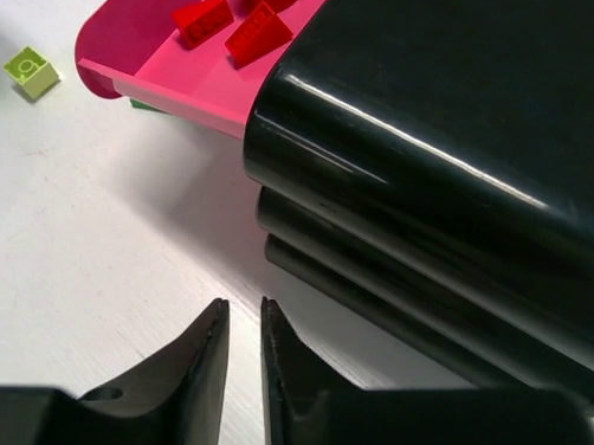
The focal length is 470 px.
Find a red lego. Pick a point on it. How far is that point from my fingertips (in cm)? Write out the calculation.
Where the fingertips would meet: at (244, 310), depth: about 14.9 cm
Red lego: at (201, 20), depth: about 27.4 cm
Forward = object depth - fingertip depth = 27.4 - 14.9 = 12.5 cm
Right of the fingertips: about -3.1 cm
Down from the fingertips: about -15.8 cm
Distance = sqrt(forward^2 + right^2 + down^2) = sqrt(12.5^2 + (-3.1)^2 + (-15.8)^2) = 20.4 cm
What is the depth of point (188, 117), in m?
0.235
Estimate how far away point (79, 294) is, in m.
0.352
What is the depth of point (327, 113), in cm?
17.2
